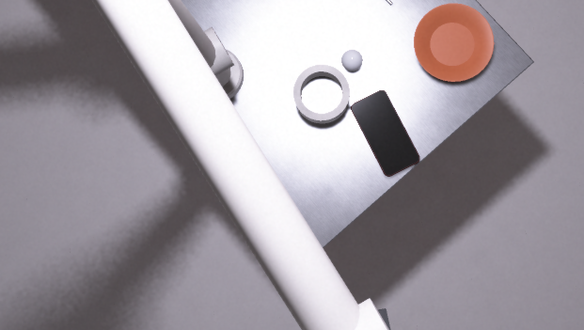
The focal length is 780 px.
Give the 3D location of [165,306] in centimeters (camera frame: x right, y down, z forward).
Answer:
(-33.7, 37.7, 208.8)

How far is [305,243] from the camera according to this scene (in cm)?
69.9

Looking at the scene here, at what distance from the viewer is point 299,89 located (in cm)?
139.4

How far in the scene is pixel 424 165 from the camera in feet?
6.785

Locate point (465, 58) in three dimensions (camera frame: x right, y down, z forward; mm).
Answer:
(320, -196, 1423)

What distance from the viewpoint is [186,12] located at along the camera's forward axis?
1.031 metres

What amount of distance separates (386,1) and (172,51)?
2.771ft

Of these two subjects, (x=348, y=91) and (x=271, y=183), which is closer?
(x=271, y=183)

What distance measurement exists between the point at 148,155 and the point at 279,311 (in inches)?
21.67

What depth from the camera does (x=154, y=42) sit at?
664mm

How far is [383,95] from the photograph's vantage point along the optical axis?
142.4cm

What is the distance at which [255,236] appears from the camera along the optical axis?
0.694 m

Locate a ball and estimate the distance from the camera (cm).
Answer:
[352,60], 140.0 cm

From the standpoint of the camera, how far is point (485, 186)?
2.055 meters

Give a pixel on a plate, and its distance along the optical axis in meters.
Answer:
[453, 42], 1.426 meters

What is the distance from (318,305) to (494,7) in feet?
5.169

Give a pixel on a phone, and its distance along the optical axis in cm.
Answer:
(385, 133), 141.9 cm

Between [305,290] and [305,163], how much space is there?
2.442 feet
